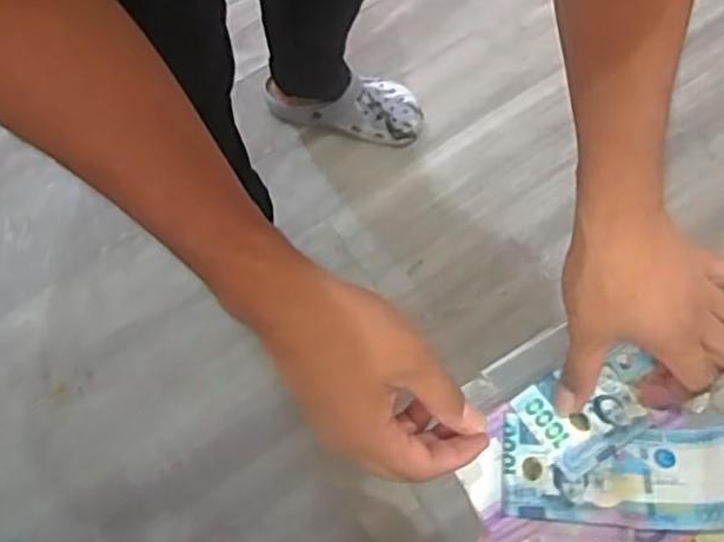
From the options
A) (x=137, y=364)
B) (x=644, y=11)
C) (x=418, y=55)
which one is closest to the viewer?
(x=644, y=11)

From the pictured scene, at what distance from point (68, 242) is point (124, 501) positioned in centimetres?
42.3

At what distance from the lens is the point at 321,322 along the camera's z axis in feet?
1.160

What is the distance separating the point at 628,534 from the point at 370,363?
0.714 feet

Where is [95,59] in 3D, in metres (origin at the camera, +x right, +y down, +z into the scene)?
(-0.134, -0.107, 0.351)

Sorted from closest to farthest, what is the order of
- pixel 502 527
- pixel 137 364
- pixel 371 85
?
1. pixel 502 527
2. pixel 137 364
3. pixel 371 85

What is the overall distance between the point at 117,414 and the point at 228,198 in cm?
77.6

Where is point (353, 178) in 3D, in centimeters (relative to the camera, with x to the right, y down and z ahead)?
(-1.4, -16.2, 121.3)

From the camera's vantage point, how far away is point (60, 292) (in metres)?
1.099

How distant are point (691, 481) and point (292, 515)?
65.7cm

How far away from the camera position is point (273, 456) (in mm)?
1008

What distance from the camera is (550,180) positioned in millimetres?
1250

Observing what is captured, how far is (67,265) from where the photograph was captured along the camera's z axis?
111.7 centimetres

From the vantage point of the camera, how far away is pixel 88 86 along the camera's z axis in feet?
1.133

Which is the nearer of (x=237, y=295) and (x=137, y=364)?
(x=237, y=295)

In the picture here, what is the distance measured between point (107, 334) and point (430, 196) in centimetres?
58.6

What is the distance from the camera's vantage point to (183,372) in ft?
3.448

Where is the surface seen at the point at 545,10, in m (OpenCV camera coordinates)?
(0.365, -0.519, 1.375)

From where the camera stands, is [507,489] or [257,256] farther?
[507,489]

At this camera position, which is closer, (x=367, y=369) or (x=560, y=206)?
(x=367, y=369)

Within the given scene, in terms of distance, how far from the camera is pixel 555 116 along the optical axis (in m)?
1.316

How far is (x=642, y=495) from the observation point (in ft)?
1.452

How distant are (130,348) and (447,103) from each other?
706mm
